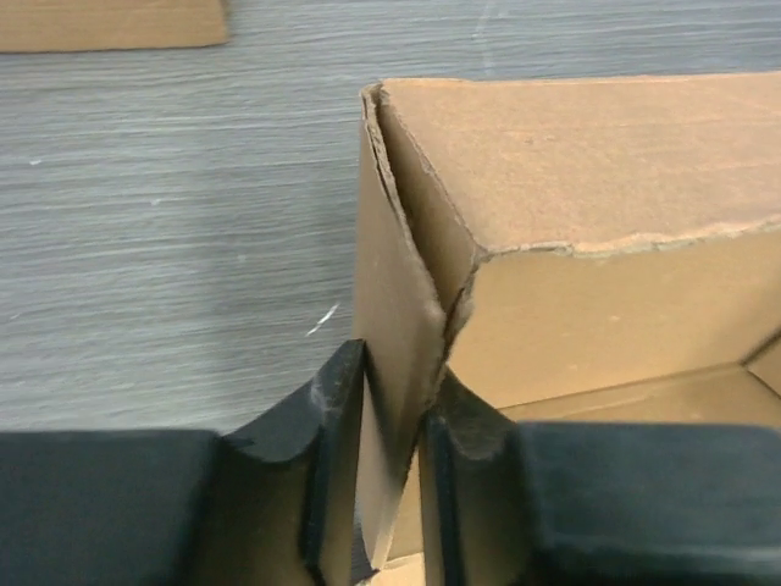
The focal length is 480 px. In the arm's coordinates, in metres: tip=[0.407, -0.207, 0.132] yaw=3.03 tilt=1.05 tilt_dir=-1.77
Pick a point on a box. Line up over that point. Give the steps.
Box: at (570, 238)
Going straight down, the gripper lands at: (383, 349)
Error right in the image ~ 0.021 m
Error up in the image ~ 0.015 m
Image right, in the arm's axes = (cos(yaw), sin(yaw)) = (cos(3.03), sin(3.03)) = (-0.994, 0.111)
Image up, in the arm's axes = (-sin(yaw), cos(yaw)) = (-0.111, -0.994)
Move = error right * image right + error up * image up = 0.021 * (-0.994, 0.111) + 0.015 * (-0.111, -0.994) = (-0.023, -0.013) m
New position = tip + move = (0.407, -0.207) + (-0.023, -0.013) = (0.384, -0.220) m
Length of the move = sqrt((-0.023)**2 + (-0.013)**2) = 0.026 m
Lined up already (within 0.02 m)? 0.026 >= 0.02, so no
